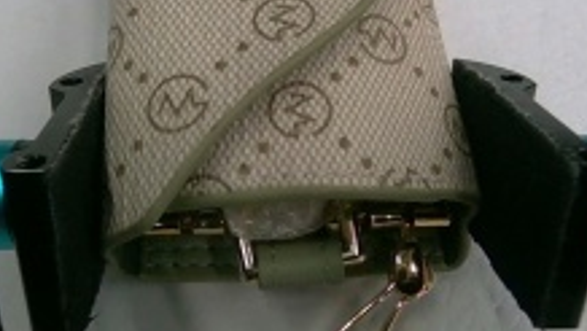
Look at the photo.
Compute the norm of the vector from the point at (418,25) to the point at (57,133). In centimetres, please.
=> 5.2 centimeters
What's the z-distance of the point at (65,108) from the camera? In centimetres, please.
=> 7.7 centimeters
What depth would a depth sensor at the camera report for the point at (57,133)? In centimetres, please.
=> 7.0 centimeters
Looking at this photo, what's the depth of the point at (138,200)? In centimetres, please.
=> 7.3 centimeters
Checking: how far is the point at (200,138) from my camera right now? In centimetres, please.
=> 7.4 centimeters
Based on this photo, what's the distance between the point at (200,138) and the point at (65,108)? In centimetres, please.
=> 2.0 centimeters
Need depth of the point at (329,130) from the camera. In centimetres, please.
=> 7.6 centimeters
